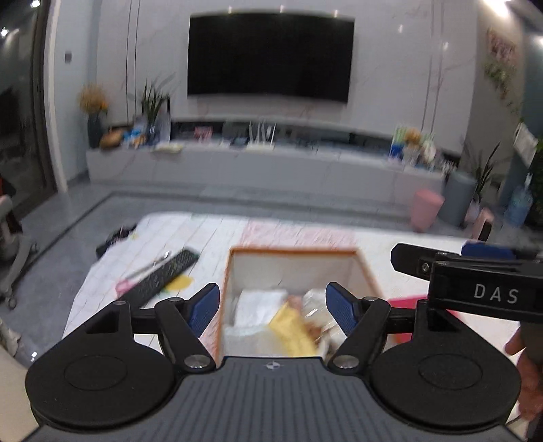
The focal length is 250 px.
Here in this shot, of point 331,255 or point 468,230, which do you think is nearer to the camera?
point 331,255

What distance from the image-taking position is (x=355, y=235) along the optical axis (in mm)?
658

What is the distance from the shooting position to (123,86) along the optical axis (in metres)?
1.713

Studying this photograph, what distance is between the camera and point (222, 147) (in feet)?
5.759

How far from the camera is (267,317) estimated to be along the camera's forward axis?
14.44 inches

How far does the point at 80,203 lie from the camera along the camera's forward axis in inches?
62.37

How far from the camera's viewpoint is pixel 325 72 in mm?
1510

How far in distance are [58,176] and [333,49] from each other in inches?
98.71

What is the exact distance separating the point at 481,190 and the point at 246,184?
2284 millimetres

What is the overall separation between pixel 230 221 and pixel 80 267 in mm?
960

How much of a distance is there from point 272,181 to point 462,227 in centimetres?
156.1

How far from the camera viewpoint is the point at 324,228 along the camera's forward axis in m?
0.676

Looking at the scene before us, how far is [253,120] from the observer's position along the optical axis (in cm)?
184.1

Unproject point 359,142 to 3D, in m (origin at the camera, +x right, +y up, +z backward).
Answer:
(0.699, 0.684, -1.863)

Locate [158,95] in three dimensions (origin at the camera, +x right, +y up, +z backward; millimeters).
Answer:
(-941, 1110, -1756)

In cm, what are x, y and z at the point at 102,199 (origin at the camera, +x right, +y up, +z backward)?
(-131.9, 23.0, -165.4)

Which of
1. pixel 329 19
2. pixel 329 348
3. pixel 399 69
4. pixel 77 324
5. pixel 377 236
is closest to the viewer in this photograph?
pixel 329 348

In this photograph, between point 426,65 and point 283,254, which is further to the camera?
point 426,65

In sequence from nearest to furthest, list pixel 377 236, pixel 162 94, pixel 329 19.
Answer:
pixel 377 236 < pixel 329 19 < pixel 162 94

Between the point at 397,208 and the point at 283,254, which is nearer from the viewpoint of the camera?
the point at 283,254

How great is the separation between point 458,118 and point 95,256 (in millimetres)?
2804

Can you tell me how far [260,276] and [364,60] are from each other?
6.065 ft

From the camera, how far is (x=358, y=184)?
1.761m
